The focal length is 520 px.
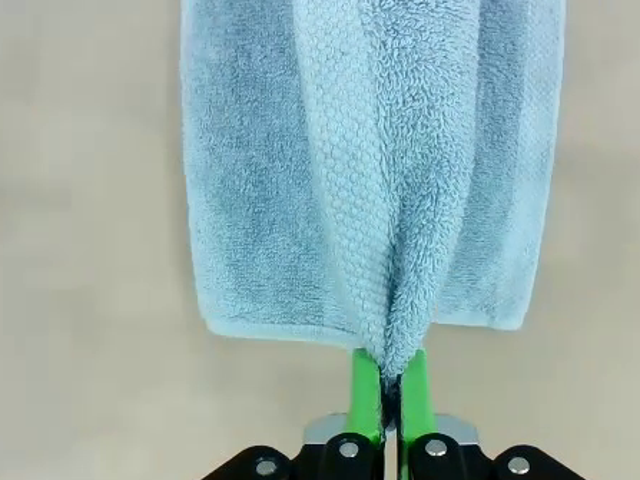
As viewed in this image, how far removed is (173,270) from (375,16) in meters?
0.165

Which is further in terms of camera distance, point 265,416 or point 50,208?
point 265,416

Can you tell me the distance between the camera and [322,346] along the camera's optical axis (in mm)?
254

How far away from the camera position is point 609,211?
228 mm

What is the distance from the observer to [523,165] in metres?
0.215

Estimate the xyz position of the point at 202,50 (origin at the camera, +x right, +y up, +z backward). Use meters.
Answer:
(-0.048, 0.075, -0.194)

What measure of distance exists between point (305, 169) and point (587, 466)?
256 mm

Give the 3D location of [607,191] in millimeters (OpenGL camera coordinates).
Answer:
(139, 25, -225)

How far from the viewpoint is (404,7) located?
12.1cm

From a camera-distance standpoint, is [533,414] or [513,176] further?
[533,414]

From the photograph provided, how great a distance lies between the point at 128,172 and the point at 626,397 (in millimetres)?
300

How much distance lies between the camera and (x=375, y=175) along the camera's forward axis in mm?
130

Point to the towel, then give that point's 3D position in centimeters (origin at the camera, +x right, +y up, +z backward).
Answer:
(371,115), at (1.3, 3.1, -12.7)

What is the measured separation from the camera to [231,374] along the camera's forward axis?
26.1 centimetres

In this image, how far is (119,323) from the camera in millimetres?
256

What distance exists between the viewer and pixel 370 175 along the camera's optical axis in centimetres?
13.0

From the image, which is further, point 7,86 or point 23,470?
point 23,470

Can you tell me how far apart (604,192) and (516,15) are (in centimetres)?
9.7
